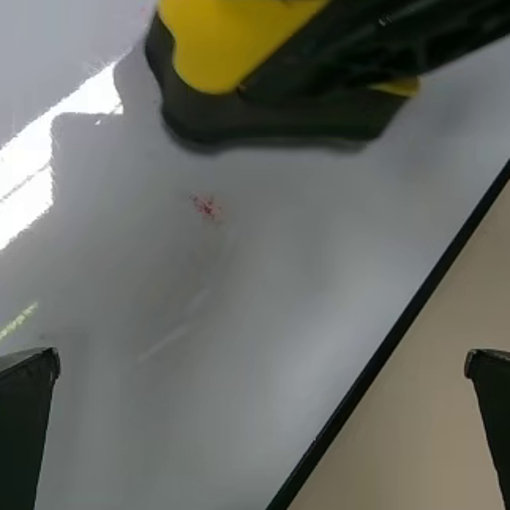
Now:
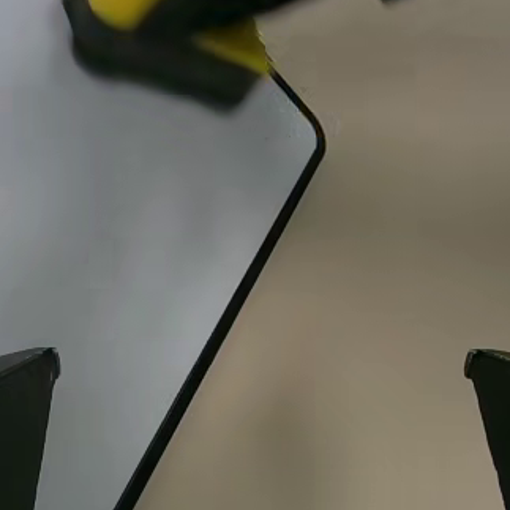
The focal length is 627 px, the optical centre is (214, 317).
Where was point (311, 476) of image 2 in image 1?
out of view
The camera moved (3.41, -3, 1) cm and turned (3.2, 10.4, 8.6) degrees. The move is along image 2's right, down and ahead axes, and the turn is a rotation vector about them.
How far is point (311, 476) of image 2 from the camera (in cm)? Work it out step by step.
Same point in image 1: out of view, so can't triangulate
Depth ≈ 18.5 cm
